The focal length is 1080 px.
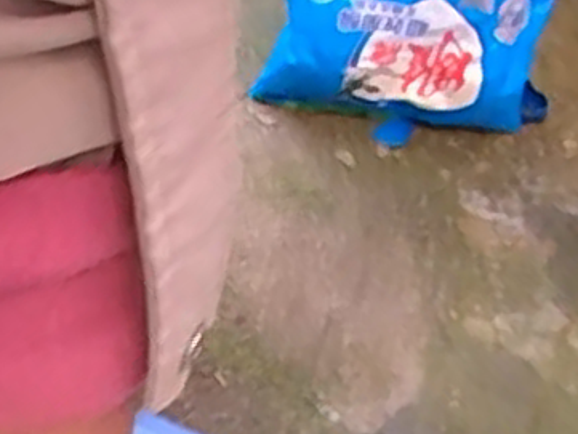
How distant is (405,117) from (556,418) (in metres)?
0.19

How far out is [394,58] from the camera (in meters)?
0.59

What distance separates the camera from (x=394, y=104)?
2.065 feet

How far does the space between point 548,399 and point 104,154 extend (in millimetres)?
374

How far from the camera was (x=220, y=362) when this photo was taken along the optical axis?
20.55 inches

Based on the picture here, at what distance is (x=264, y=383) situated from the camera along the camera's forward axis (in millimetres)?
520

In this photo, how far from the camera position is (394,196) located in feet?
1.98

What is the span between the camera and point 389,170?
0.62m

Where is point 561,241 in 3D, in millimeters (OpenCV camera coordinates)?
(143, 11, 600)

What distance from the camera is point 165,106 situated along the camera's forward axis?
0.664 feet

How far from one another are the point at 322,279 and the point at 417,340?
0.05 metres

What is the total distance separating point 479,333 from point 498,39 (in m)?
0.16

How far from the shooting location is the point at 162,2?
0.628 ft

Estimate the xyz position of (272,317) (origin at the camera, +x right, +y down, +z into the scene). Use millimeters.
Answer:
(-9, 49, 542)

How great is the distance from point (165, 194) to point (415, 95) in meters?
0.41

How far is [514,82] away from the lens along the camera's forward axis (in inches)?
24.15

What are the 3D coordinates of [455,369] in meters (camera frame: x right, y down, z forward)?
(0.079, 0.072, 0.544)
